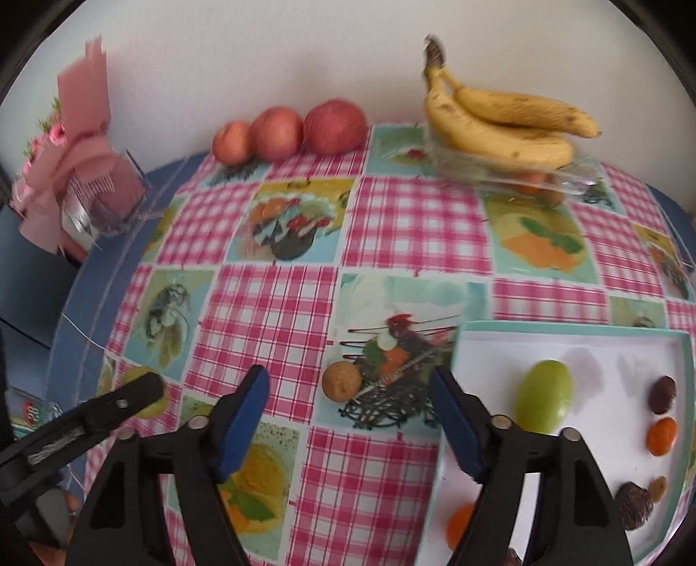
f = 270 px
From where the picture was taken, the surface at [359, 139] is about 28.1 cm away.
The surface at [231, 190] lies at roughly 29.8 cm from the camera.
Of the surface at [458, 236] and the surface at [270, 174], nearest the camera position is the surface at [458, 236].
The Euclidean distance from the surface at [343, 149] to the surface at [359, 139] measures 2.5 cm.
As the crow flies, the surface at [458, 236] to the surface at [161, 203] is 43.8 cm.
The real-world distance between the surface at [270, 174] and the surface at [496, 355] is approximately 31.4 cm.
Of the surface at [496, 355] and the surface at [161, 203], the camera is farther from the surface at [161, 203].
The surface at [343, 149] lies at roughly 28.2 cm from the camera.
